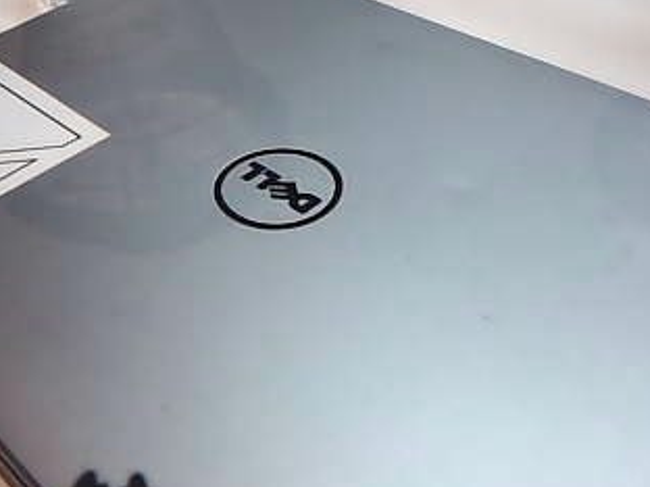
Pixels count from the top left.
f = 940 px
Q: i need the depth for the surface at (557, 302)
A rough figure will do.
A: 257 millimeters
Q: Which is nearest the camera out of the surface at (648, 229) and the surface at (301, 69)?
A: The surface at (648, 229)
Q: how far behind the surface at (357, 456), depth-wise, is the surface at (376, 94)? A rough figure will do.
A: 108 millimeters
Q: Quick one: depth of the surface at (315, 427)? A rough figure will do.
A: 228 millimeters
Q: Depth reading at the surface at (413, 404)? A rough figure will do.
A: 233 millimeters
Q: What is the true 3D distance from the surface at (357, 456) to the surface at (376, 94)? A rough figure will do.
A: 147 millimeters
